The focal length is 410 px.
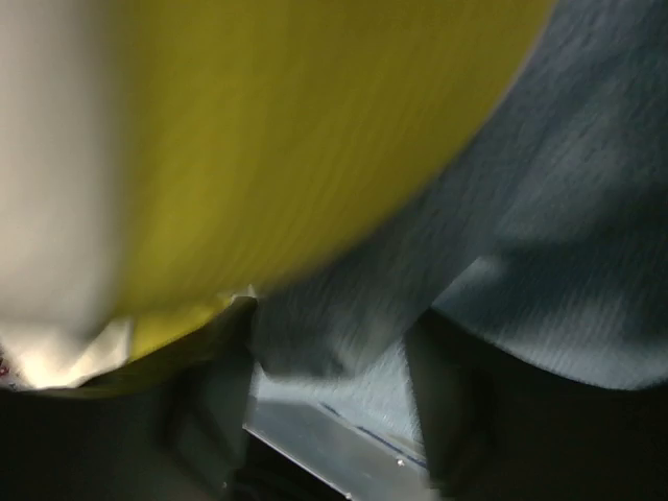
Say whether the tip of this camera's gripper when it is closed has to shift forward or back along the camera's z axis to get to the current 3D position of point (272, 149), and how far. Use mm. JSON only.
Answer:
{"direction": "back", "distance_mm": 34}

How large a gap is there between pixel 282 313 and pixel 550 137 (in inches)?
3.74

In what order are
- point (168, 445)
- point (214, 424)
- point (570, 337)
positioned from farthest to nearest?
point (570, 337) > point (214, 424) > point (168, 445)

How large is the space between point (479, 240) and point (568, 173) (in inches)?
1.19

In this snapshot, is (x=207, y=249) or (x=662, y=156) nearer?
(x=662, y=156)

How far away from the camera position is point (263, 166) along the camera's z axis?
117 mm

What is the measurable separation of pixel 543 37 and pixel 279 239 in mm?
86

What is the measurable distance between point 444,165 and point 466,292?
1.93 inches

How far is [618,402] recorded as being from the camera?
4.1 centimetres

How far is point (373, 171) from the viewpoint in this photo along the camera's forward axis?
0.116 meters

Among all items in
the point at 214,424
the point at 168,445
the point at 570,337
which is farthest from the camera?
the point at 570,337

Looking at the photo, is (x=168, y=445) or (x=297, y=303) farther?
(x=297, y=303)

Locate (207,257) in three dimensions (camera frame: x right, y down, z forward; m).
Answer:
(-0.040, 0.003, 0.131)

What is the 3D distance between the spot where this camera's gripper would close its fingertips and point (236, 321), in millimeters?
42

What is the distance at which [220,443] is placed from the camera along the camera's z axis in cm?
9.7

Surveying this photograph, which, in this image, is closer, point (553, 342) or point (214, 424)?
point (214, 424)

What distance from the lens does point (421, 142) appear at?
11.1 centimetres

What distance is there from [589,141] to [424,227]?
4.7cm

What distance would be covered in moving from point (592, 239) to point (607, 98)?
39 millimetres

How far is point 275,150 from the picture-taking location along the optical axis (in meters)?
0.115

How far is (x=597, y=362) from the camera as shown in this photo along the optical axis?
12.7 cm

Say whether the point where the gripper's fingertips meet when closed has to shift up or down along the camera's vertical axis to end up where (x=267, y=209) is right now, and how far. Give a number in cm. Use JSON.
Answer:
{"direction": "up", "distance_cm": 3.1}

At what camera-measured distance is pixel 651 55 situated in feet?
0.273

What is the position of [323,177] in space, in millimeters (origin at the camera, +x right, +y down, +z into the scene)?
(-3, -20, 117)

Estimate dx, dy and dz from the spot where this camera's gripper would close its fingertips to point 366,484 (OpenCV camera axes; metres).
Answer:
(0.046, 0.272, 0.353)

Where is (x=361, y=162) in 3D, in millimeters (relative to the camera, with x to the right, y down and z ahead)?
(8, -24, 115)

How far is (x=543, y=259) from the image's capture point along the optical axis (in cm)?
12.3
